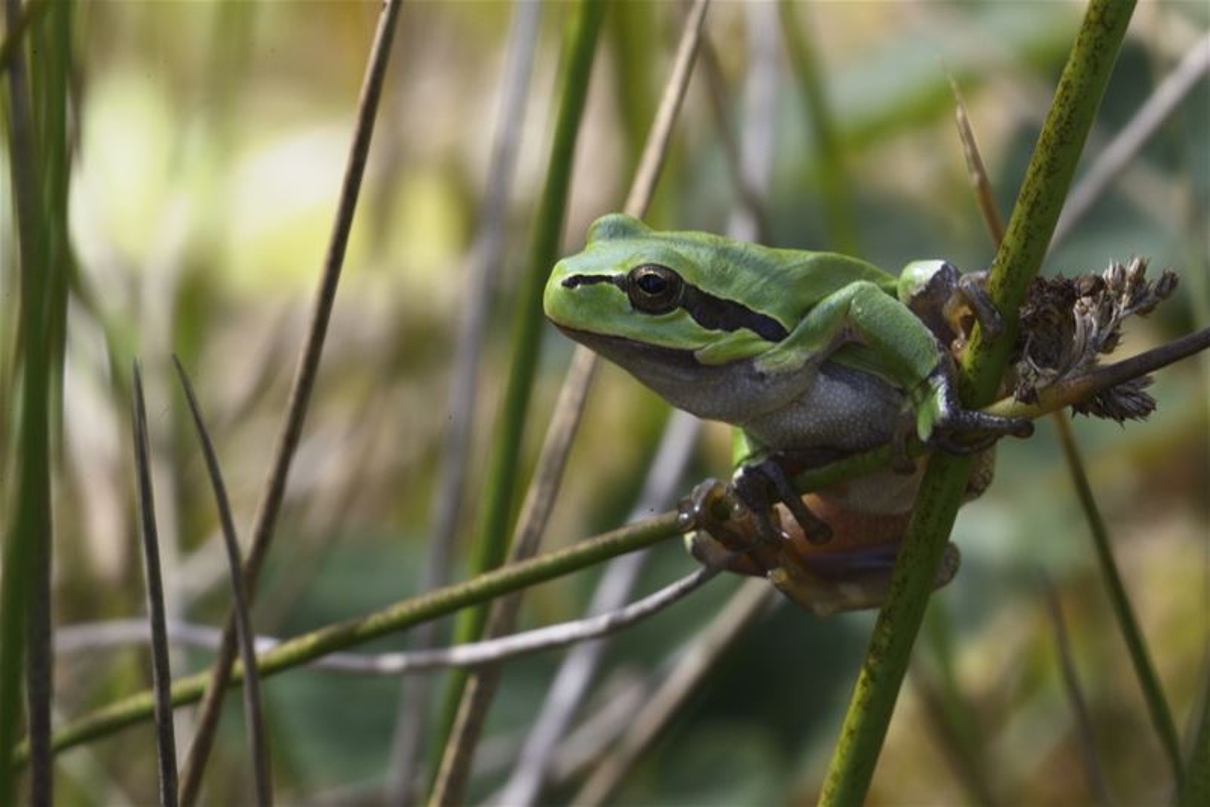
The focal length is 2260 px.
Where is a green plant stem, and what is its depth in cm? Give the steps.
Position in the image: (381, 626)
Opposite edges: (0, 766), (676, 522)
Apparent size = sqrt((676 - 0)^2 + (766 - 522)^2) = 719 px
Real size: about 7.0 cm
Depth = focal length * real size / apparent size = 2260 * 7.0 / 719 = 22.0 cm
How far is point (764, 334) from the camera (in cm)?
24.4
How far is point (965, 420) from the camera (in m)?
0.21
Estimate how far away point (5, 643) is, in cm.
21.1
